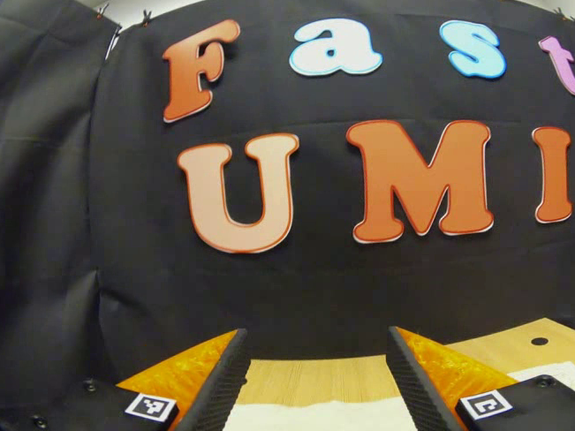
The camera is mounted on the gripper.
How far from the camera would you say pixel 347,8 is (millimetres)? Roughly 636 millimetres.
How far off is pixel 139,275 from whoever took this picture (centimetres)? Roughly 75.5 centimetres.
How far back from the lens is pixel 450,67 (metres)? Roughly 0.595 metres.
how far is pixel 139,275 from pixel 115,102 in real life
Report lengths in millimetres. Roughly 653 millimetres.
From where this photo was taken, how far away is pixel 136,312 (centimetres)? Roughly 75.2 centimetres.
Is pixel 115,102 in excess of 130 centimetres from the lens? No.
